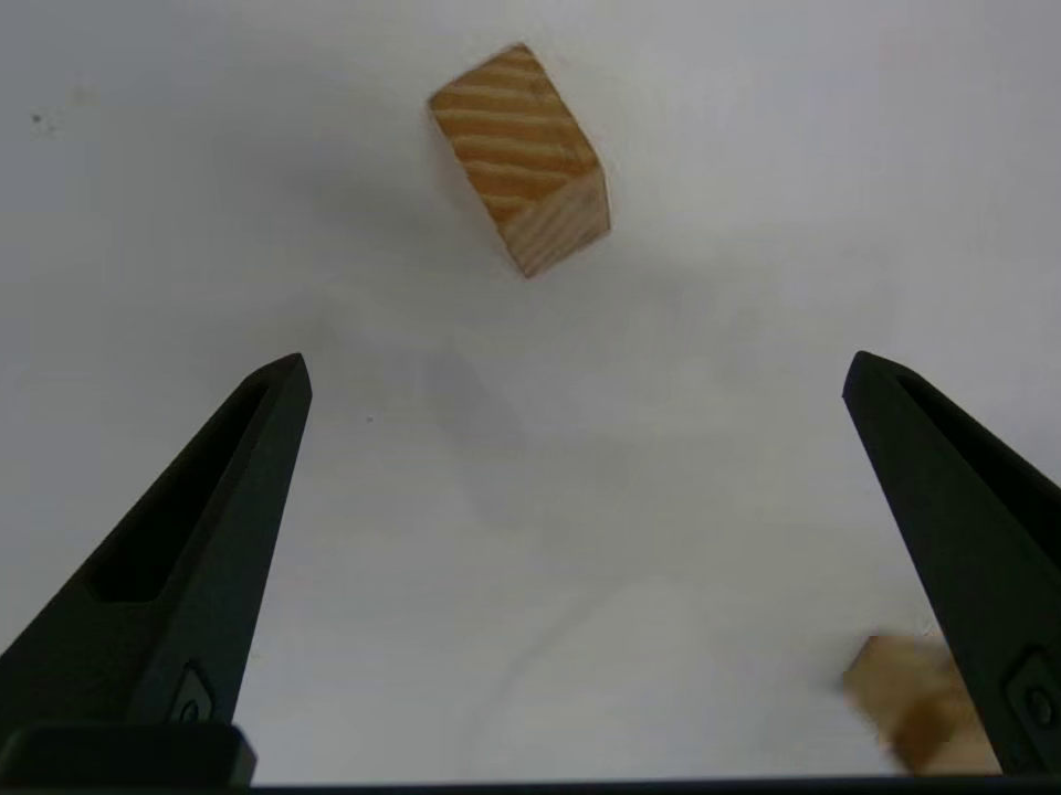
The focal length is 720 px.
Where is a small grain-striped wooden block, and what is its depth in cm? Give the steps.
Pixel: (507, 123)
Endpoints: (475, 69), (579, 249)
Size in pixels = √((579 − 475)² + (249 − 69)²) = 208 px
Physical size ≈ 4.6 cm
Depth = focal length × physical size / size in pixels = 720 × 4.6 / 208 = 15.9 cm
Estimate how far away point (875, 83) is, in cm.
17.3
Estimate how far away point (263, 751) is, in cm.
23.5
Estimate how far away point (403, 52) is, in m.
0.147
